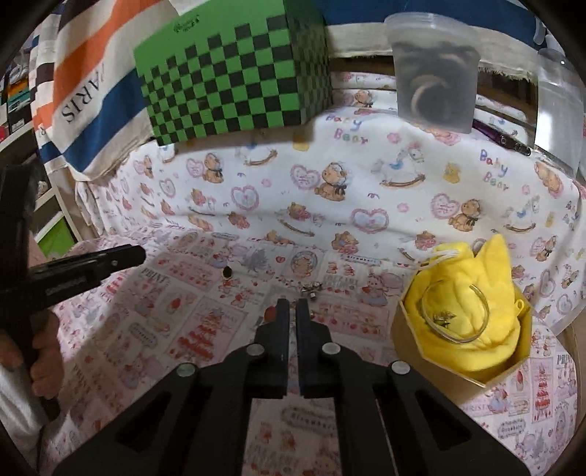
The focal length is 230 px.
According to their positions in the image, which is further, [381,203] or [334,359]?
[381,203]

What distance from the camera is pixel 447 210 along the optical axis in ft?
0.544

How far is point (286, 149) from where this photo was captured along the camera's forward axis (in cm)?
18.7

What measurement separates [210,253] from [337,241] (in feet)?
0.504

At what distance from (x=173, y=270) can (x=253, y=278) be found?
0.105 metres

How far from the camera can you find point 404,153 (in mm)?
153

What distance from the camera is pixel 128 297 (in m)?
0.214

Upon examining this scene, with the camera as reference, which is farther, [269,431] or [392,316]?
[392,316]

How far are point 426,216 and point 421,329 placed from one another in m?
0.101

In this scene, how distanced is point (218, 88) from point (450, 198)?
0.218 m

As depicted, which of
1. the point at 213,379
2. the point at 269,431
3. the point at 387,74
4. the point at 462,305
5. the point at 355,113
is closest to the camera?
the point at 213,379

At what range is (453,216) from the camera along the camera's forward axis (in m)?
0.166

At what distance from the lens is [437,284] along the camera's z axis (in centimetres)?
16.0

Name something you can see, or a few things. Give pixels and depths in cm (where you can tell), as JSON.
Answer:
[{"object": "green-and-black checkered board", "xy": [234, 73], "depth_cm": 13.2}, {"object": "yellow fabric pouch", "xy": [473, 293], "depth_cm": 14.2}, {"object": "translucent plastic tub", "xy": [434, 73]}]

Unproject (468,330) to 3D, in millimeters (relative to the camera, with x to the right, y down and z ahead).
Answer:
(143, 67, 131)

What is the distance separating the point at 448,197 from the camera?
0.157 metres

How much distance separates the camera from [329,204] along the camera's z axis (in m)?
0.208

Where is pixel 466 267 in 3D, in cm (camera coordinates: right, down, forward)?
(14.9, 1.7, 14.7)
